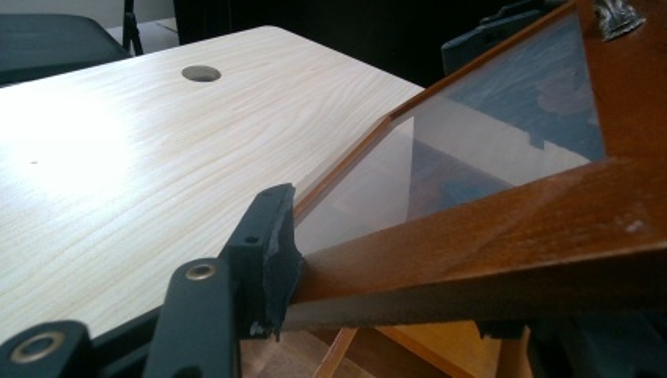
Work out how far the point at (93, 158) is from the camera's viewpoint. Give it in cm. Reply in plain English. The point at (93, 158) has a depth from the camera of 31 cm.
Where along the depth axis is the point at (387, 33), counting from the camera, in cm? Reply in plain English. The z-distance from the camera to the point at (387, 33) is 107 cm.
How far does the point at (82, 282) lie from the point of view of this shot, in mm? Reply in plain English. Looking through the camera, the point at (82, 282) is about 223 mm away.
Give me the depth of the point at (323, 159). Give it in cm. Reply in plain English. The range from the camera to the point at (323, 159) is 37 cm.
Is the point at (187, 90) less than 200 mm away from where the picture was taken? nope
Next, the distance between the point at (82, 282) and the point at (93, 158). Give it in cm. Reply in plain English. The actual distance between the point at (82, 282) and the point at (93, 158) is close to 13 cm.
